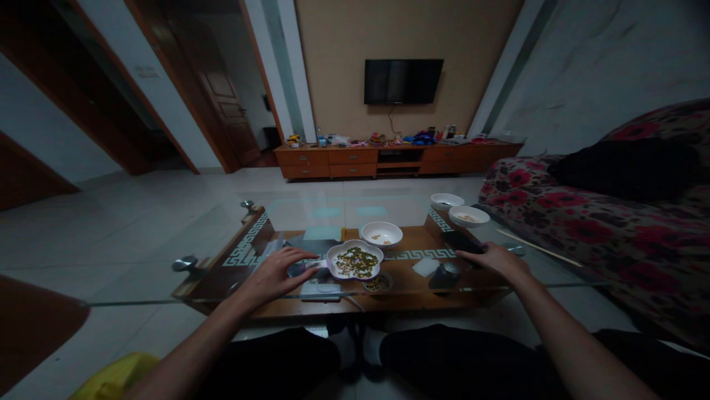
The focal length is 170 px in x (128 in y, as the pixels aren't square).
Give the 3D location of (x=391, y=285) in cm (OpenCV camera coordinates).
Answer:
(15.8, 45.1, 69.6)

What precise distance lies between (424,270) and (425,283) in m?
0.07

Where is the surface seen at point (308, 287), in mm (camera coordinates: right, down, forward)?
(-174, 463, 693)

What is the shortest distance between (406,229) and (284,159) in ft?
4.82

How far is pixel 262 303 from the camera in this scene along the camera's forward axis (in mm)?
288

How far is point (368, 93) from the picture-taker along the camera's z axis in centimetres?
443.0

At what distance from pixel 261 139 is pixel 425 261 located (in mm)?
3863

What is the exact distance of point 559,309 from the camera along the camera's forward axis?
0.28 meters

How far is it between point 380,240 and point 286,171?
167.7cm

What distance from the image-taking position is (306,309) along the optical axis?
2.068 ft

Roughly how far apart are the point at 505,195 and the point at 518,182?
13.1cm

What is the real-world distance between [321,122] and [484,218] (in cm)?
198.0

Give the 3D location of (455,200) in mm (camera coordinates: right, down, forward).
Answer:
(423, -4, 706)

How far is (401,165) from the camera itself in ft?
6.24

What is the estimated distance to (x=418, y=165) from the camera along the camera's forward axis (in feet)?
6.36

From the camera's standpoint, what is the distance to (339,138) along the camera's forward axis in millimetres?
1860

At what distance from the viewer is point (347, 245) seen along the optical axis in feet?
1.63

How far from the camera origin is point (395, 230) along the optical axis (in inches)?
20.57
